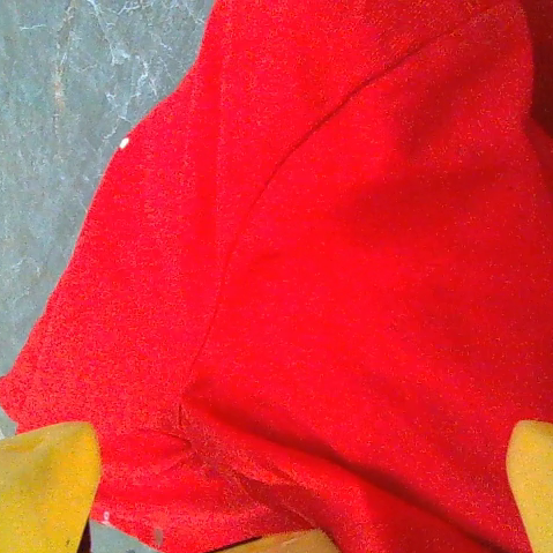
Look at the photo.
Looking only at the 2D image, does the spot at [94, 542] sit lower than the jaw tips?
yes
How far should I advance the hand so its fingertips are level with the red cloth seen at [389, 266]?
around 4.1 centimeters
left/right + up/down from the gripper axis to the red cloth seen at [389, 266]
2.3 centimeters to the right, then 2.1 centimeters up
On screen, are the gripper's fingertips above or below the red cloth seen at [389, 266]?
below
